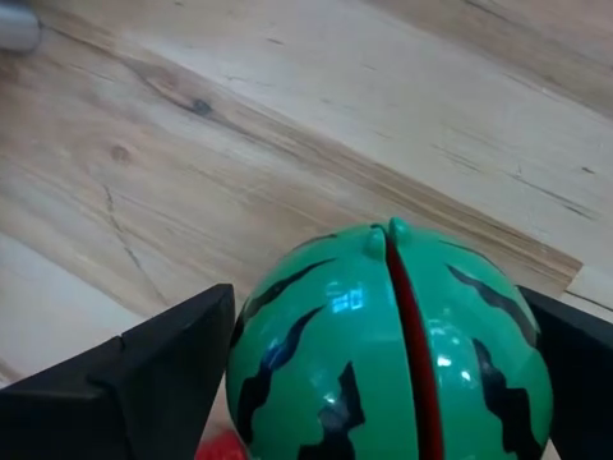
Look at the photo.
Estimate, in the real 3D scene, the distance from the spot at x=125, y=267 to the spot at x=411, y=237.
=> It comes to 0.096 m.
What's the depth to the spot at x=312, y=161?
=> Its depth is about 0.110 m.
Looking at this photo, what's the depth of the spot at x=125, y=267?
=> Roughly 0.134 m.
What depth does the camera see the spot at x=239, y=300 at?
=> The depth is 0.126 m.
